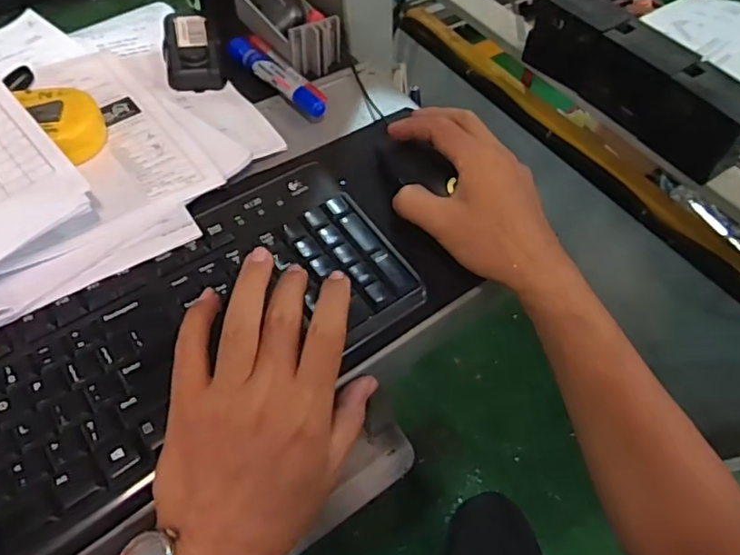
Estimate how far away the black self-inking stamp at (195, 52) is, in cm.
53.7
